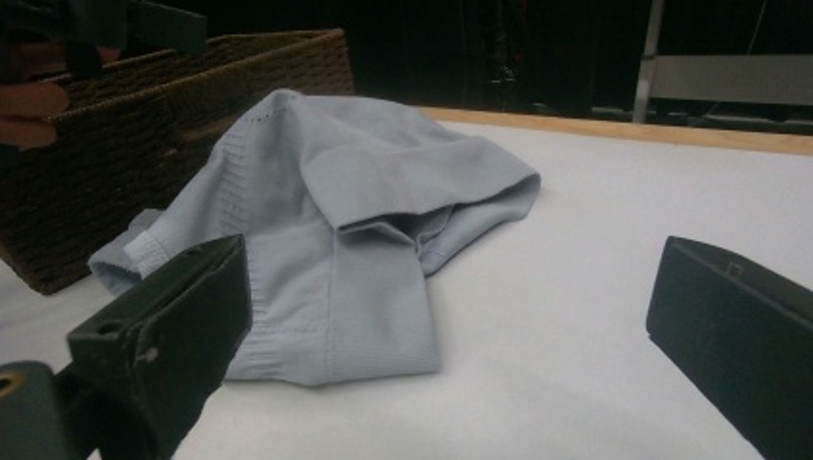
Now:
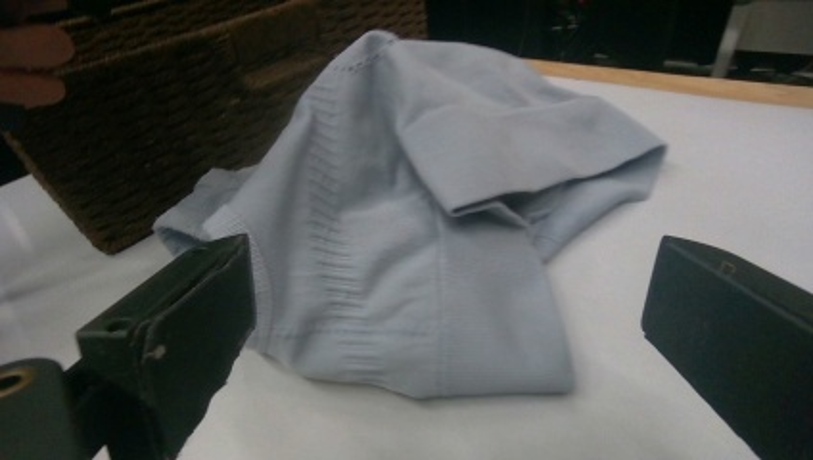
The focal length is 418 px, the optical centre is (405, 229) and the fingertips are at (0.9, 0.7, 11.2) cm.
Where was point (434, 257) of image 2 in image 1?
[327, 269]
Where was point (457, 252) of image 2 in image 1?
[347, 264]
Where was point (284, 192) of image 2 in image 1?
[197, 219]
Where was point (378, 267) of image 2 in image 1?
[279, 279]
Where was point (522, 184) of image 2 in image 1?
[405, 207]
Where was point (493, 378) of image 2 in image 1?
[371, 362]
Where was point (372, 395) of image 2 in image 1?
[274, 388]
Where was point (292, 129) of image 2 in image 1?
[206, 169]
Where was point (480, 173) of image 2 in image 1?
[364, 198]
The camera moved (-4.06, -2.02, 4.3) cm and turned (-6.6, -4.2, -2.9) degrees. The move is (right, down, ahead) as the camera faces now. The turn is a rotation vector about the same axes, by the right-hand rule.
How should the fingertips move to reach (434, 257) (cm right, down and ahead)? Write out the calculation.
Same point in image 1: (327, 269)
Lens distortion: small
Without the rotation = (327, 269) rotated by (6.6, 4.2, 2.9) degrees = (358, 217)
Parallax in x = 358 - 434 = -76 px
Pixels from centre = 358 - 405 = -47 px
Depth = (focal length * move right - pixels from centre * move ahead) / parallax = (418 * (-4.06) - (-47) * 4.3) / (-76) = (-1697.08 - (-202.1)) / (-76) = -1494.98 / (-76) = 19.7 cm
Right of the camera = (x - centre x) * depth / focal length = (434 - 405) * 19.7 / 418 = 1.4 cm
Down from the camera = (y - centre y) * depth / focal length = (257 - 229) * 19.7 / 418 = 1.3 cm
Offset = (right, down, depth) - fingertips = (1.4, 1.3, 19.7) - (0.9, 0.7, 11.2) = (0.5, 0.6, 8.5) cm
If I closed now, would that point be between the fingertips? no
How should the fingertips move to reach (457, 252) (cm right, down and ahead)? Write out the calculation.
Same point in image 1: (347, 264)
Lens distortion: small
Without the rotation = (347, 264) rotated by (6.6, 4.2, 2.9) degrees = (378, 214)
Parallax in x = 378 - 457 = -79 px
Pixels from centre = 378 - 405 = -27 px
Depth = (focal length * move right - pixels from centre * move ahead) / parallax = (418 * (-4.06) - (-27) * 4.3) / (-79) = (-1697.08 - (-116.1)) / (-79) = -1580.98 / (-79) = 20.0 cm
Right of the camera = (x - centre x) * depth / focal length = (457 - 405) * 20.0 / 418 = 2.5 cm
Down from the camera = (y - centre y) * depth / focal length = (252 - 229) * 20.0 / 418 = 1.1 cm
Offset = (right, down, depth) - fingertips = (2.5, 1.1, 20.0) - (0.9, 0.7, 11.2) = (1.6, 0.4, 8.8) cm
If I closed now, would that point be between the fingertips? no
